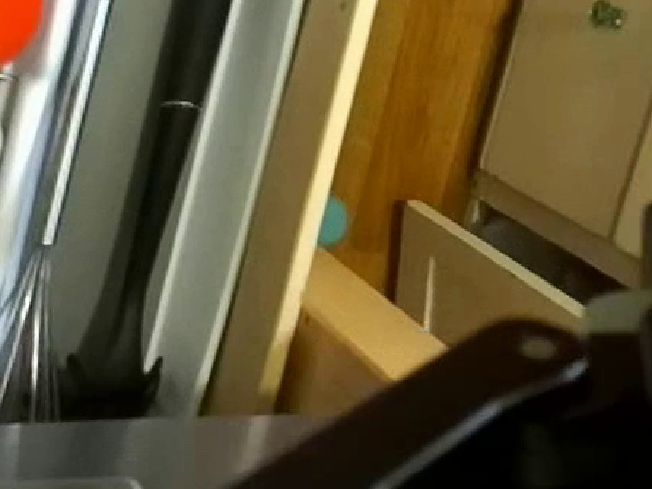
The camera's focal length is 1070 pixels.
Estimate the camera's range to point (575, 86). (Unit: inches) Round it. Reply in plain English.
In this image, the depth of point (575, 86) is roughly 44in.
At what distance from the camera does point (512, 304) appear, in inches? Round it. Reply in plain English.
Judging by eye, point (512, 304) is 42in from the camera.
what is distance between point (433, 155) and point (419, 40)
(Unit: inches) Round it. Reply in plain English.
Measured point to point, point (433, 155) and point (419, 40) are 6in apart.
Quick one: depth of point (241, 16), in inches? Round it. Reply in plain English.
The distance between the lens and point (241, 16) is 23in.
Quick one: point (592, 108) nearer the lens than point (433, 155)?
Yes
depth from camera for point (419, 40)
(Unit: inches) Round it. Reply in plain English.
The distance from the camera to point (419, 40) is 48in.
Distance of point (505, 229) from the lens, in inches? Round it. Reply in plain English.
Point (505, 229) has a depth from the camera of 49in.
